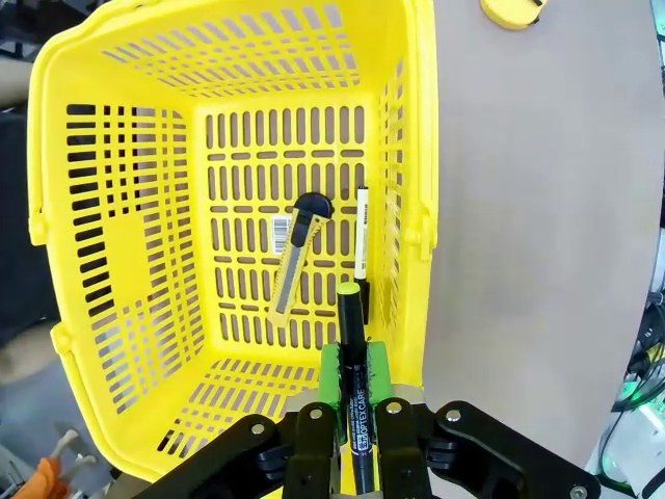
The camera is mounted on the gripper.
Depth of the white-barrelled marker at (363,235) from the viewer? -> About 13.8 in from the camera.
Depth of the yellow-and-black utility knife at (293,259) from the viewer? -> About 14.4 in from the camera.
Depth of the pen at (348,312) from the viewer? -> About 5.4 in from the camera.
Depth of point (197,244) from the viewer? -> About 15.2 in from the camera.
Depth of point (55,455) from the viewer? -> About 68.8 in from the camera.
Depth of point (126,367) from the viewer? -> About 11.3 in from the camera.
